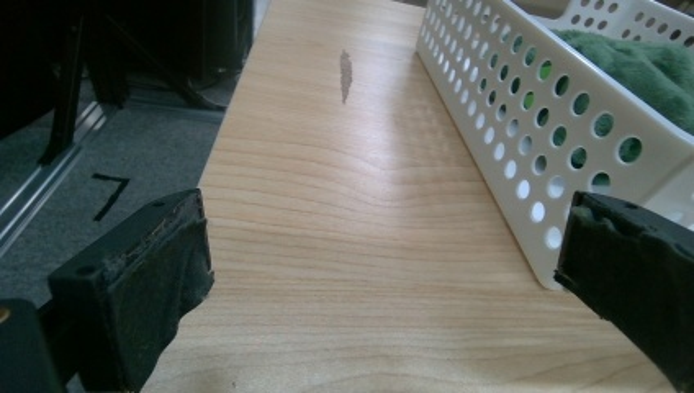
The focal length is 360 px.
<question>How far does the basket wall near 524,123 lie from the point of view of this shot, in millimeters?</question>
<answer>173</answer>
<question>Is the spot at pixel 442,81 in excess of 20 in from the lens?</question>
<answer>no</answer>
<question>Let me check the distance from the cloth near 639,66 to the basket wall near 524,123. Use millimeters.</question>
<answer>94</answer>
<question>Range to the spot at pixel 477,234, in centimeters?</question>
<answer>17.5</answer>
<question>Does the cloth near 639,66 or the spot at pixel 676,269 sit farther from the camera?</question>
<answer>cloth near 639,66</answer>
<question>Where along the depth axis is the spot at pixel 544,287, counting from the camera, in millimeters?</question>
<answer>158</answer>
